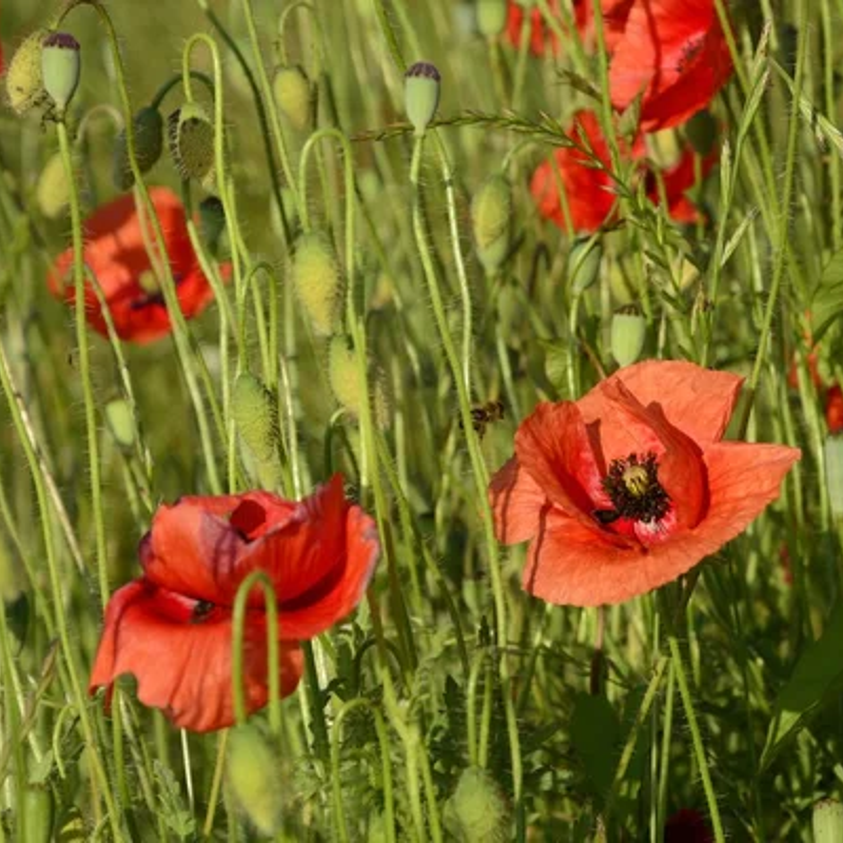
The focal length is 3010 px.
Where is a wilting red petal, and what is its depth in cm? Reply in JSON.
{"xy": [184, 658], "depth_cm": 57.2}
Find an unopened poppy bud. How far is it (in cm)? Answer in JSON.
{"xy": [256, 778], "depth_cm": 52.9}
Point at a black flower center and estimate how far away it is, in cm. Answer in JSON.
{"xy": [635, 492], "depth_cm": 65.3}
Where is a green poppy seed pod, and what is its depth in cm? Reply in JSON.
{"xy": [258, 428], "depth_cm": 61.0}
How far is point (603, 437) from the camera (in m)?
0.659
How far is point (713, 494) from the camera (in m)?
0.616
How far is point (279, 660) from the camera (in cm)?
56.8
